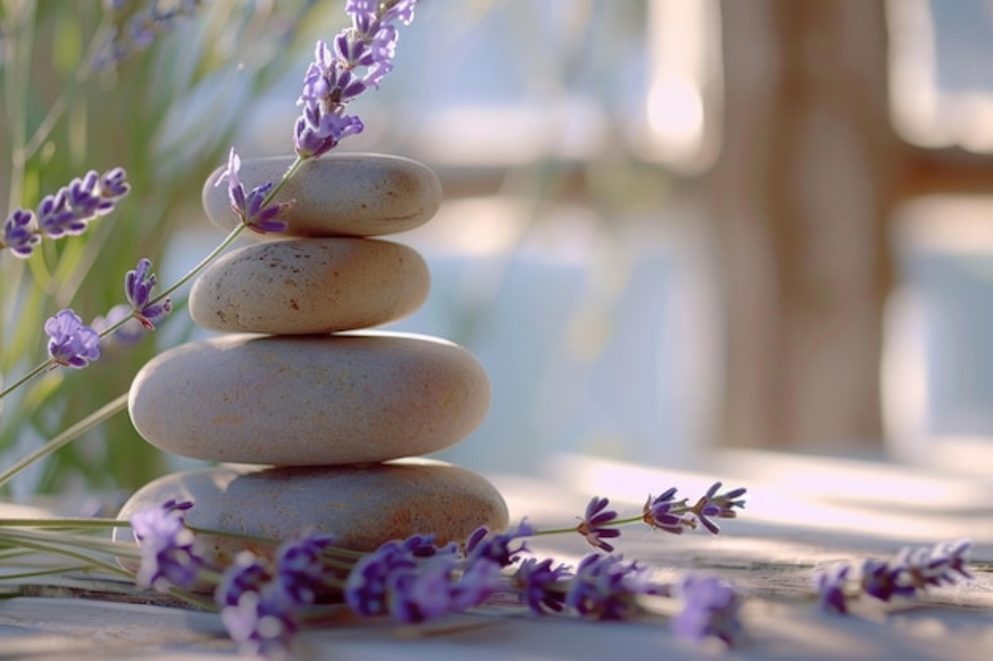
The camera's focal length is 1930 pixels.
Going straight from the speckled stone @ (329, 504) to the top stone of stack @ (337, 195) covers 7.7 centimeters.
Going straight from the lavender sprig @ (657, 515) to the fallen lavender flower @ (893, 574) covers 5.7 centimeters.
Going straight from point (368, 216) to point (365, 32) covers 6.4 centimeters.
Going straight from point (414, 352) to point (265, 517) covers 5.7 centimeters.
